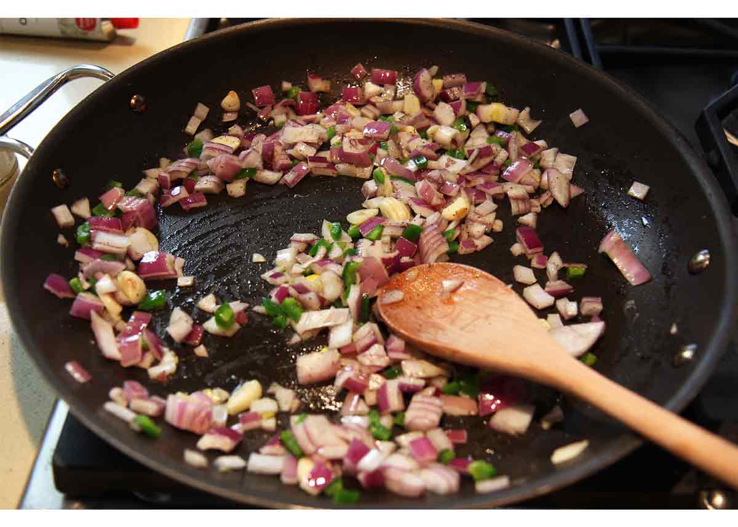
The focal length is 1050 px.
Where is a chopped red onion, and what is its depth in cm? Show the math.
Location: (624, 258)
Edges: (605, 235), (644, 282)
Size in the image = √((644 - 605)² + (282 - 235)²) = 61 px
Physical size ≈ 2.8 cm
Distance = focal length × physical size / size in the image = 1050 × 2.8 / 61 = 48.2 cm
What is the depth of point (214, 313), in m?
0.455
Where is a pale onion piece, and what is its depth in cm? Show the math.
Location: (321, 319)
Edges: (296, 324), (348, 313)
Size in the image = √((348 - 296)² + (324 - 313)²) = 53 px
Physical size ≈ 2.3 cm
Distance = focal length × physical size / size in the image = 1050 × 2.3 / 53 = 45.6 cm
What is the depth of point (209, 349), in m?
0.445
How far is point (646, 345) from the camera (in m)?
0.440
